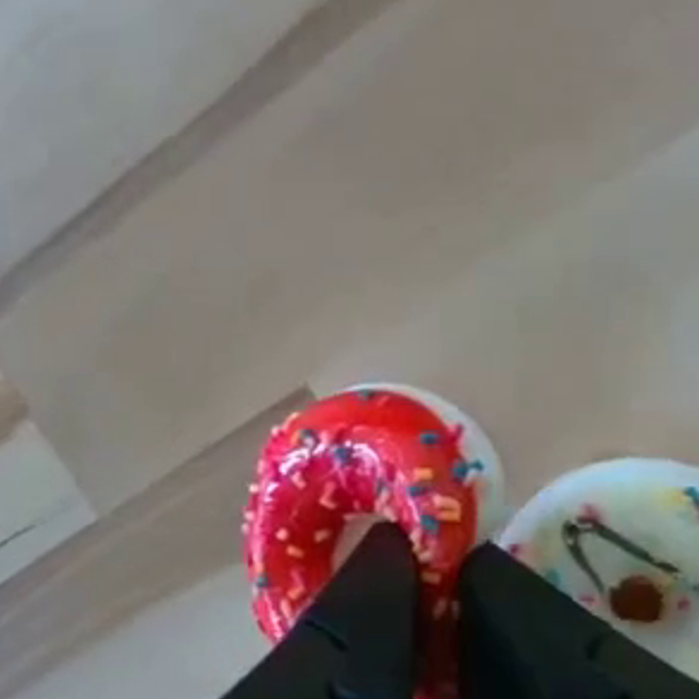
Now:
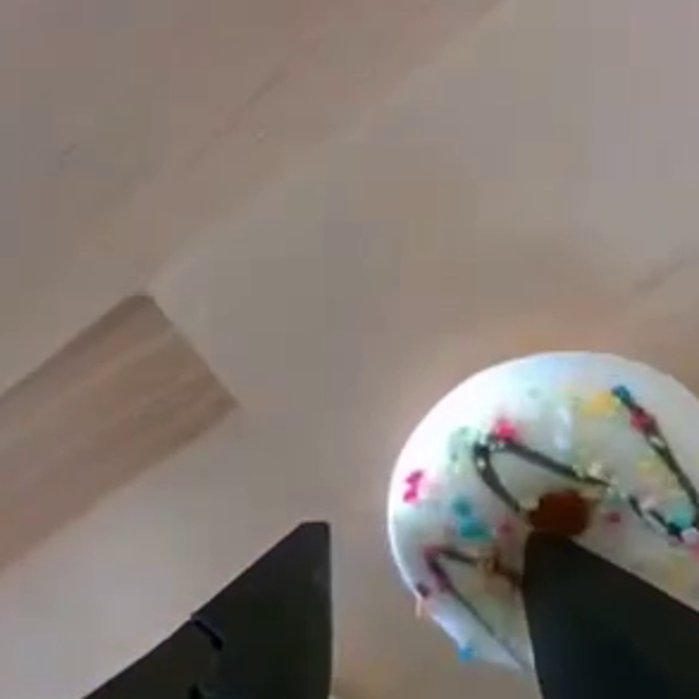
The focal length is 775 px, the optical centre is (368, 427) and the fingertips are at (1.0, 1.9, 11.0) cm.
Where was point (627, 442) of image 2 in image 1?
[694, 534]
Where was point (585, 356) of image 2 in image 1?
[669, 462]
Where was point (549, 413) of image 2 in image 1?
[630, 503]
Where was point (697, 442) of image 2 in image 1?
out of view
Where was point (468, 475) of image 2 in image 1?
[559, 550]
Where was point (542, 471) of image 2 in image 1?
[624, 553]
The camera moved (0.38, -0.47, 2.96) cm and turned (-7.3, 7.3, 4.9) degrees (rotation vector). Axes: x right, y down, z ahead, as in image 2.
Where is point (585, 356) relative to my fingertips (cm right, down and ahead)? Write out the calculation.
Match in image 1: (669, 462)
Lens distortion: small
With the camera's turn undone = (669, 462) rotated by (7.3, -7.3, -4.9) degrees = (559, 343)
Shift in x = 559 - 585 = -26 px
Pixels from centre = 559 - 368 = 191 px
Depth = (focal length · move right - pixels from centre · move ahead) / shift = (775 · 0.38 - 191 · 2.96) / (-26) = (294.5 - 565.36) / (-26) = -270.86 / (-26) = 10.4 cm
Right of the camera = (x - centre x) · depth / focal length = (585 - 368) · 10.4 / 775 = 2.9 cm
Down from the camera = (y - centre y) · depth / focal length = (356 - 427) · 10.4 / 775 = -1.0 cm
Offset = (right, down, depth) - fingertips = (2.9, -1.0, 10.4) - (1.0, 1.9, 11.0) = (1.9, -2.9, -0.6) cm
Is that point where the fingertips would close? no
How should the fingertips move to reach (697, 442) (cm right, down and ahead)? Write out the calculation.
Match in image 1: out of view, so can't triangulate
Estimated depth ≈ 11.0 cm
Right of the camera = (x - centre x) · depth / focal length = (697 - 368) · 11.0 / 775 = 4.7 cm
Down from the camera = (y - centre y) · depth / focal length = (442 - 427) · 11.0 / 775 = 0.2 cm
Offset = (right, down, depth) - fingertips = (4.7, 0.2, 11.0) - (1.0, 1.9, 11.0) = (3.7, -1.7, 0.0) cm
Is that point where the fingertips would close? maybe
